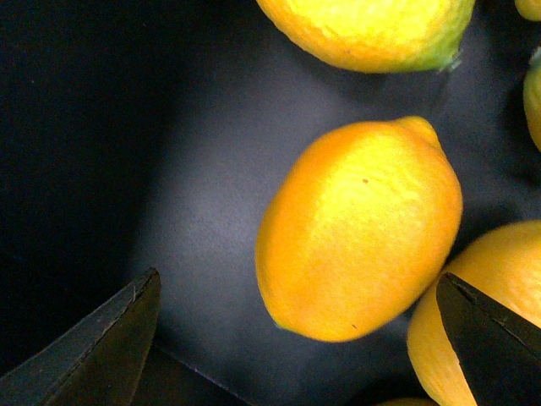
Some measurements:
With axes x forward, y right, z up, give the vector in cm that goes from the camera to the yellow-orange rounded lemon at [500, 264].

[10.6, 7.3, -1.8]

